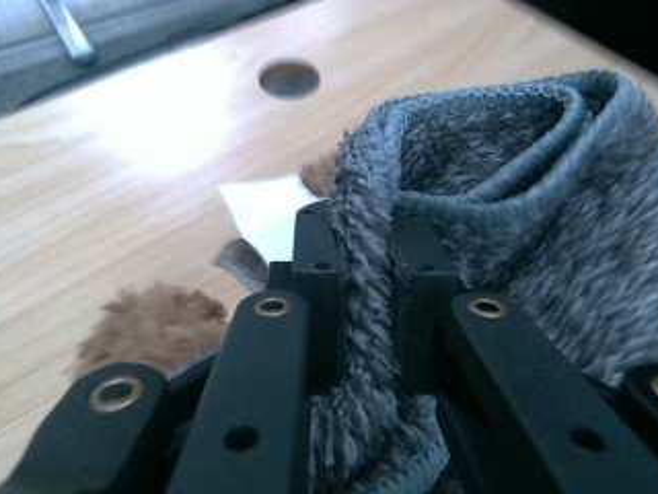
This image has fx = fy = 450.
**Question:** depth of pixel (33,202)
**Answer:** I'd estimate 279mm.

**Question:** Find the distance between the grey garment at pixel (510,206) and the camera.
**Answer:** The grey garment at pixel (510,206) sits about 127mm away.

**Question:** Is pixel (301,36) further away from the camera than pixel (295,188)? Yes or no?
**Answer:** yes

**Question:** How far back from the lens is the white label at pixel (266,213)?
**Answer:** Looks like 282mm.

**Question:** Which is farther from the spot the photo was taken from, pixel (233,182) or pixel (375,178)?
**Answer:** Pixel (233,182) is more distant.

